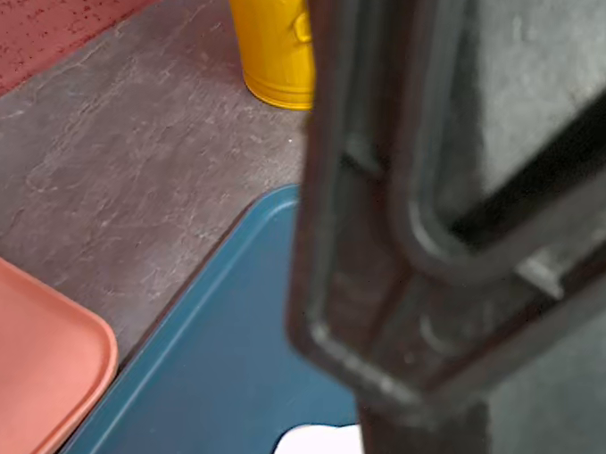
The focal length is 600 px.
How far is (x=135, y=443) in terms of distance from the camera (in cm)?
34.7

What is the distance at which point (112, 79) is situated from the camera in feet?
1.731

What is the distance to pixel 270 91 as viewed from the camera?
48.5cm

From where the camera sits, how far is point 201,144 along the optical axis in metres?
0.477

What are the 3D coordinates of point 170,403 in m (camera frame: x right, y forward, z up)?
(-0.062, 0.357, -0.086)

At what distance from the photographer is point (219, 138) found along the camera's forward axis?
47.8cm

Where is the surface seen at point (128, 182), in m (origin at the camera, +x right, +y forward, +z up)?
(-0.108, 0.461, 0.029)

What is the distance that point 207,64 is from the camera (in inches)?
20.82

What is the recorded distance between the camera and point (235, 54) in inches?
21.05

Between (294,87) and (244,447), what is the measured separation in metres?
0.247

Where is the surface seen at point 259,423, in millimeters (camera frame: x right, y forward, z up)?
(-18, 342, -96)

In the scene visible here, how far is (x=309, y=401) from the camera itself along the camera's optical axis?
13.56 inches

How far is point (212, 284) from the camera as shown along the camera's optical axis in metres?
0.397
